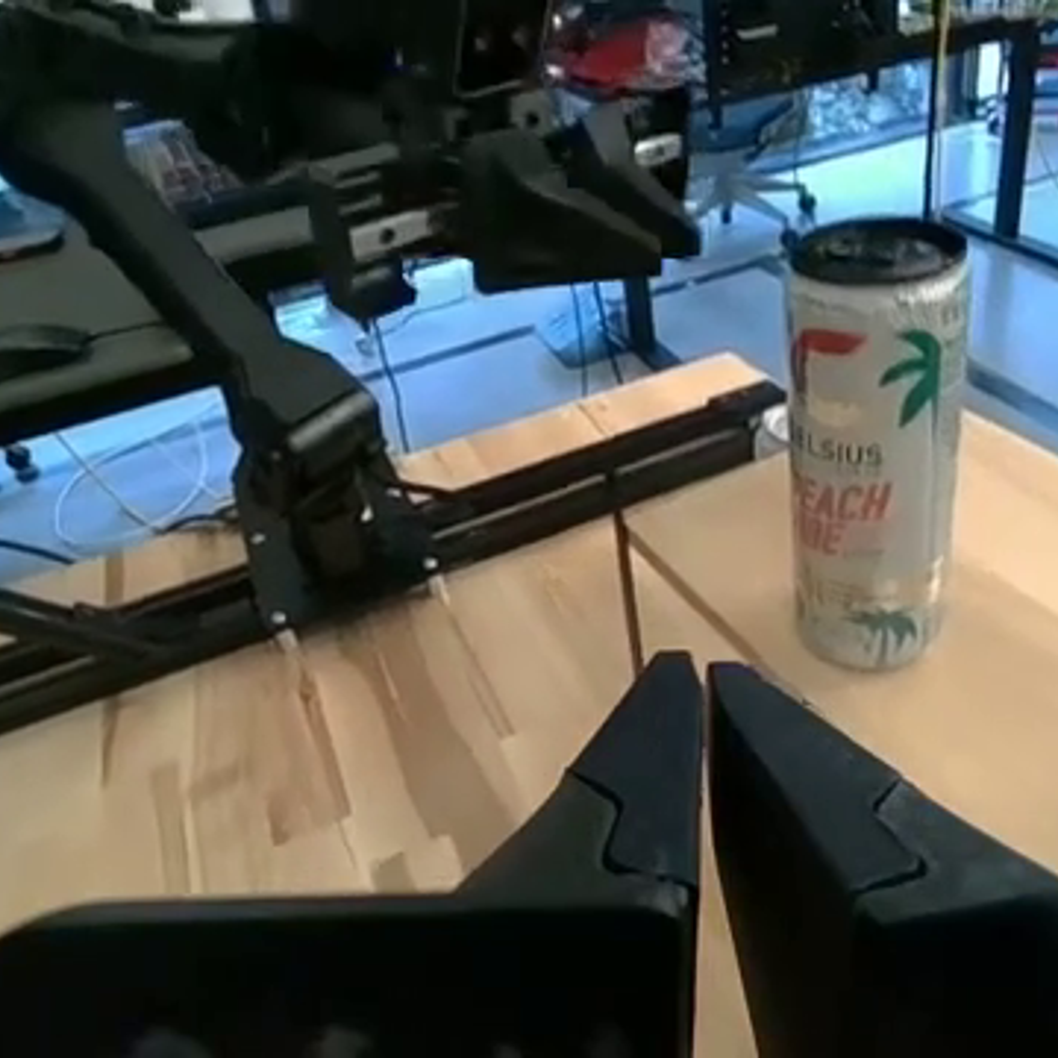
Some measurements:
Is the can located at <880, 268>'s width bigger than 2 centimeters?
yes
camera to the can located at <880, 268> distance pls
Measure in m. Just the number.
0.284
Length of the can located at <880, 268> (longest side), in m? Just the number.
0.162
